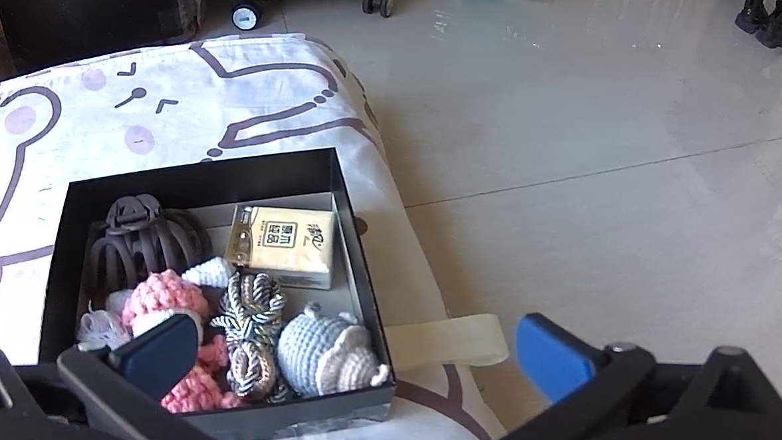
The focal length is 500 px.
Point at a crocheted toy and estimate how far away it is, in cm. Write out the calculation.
Pixel: (323, 354)
Edge pixels: (285, 378), (368, 330)
Size in the image = sqrt((368 - 285)^2 + (378 - 330)^2) = 96 px
Physical size: about 5.3 cm
Depth = focal length * physical size / size in the image = 500 * 5.3 / 96 = 27.6 cm
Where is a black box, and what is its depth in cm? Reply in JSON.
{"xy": [301, 180], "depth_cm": 36.0}
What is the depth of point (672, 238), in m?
0.612
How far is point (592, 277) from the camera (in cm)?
56.7
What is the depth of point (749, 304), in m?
0.541
